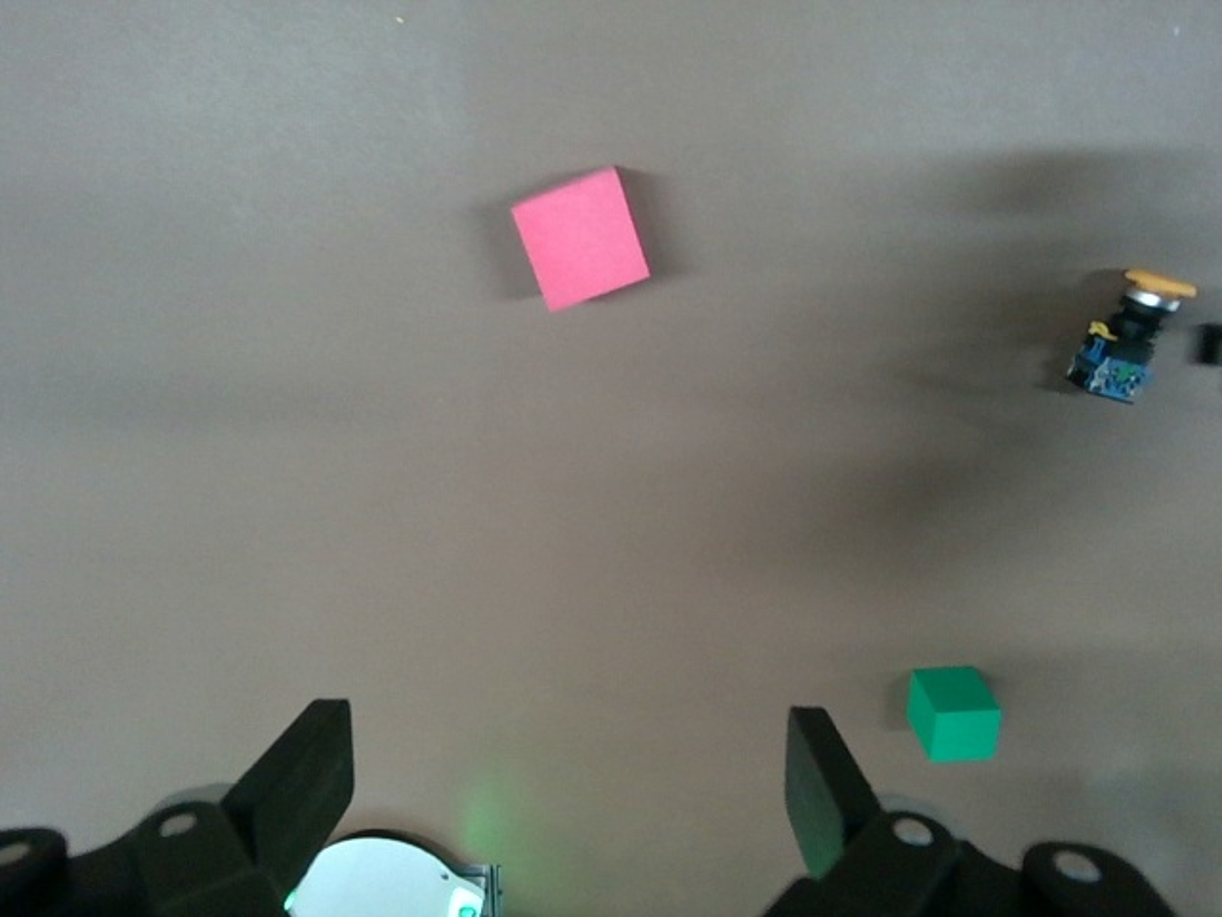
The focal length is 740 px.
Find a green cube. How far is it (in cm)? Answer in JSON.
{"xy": [951, 707], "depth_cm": 55.1}
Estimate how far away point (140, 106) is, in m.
0.418
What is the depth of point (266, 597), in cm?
55.3
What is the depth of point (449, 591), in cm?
55.4
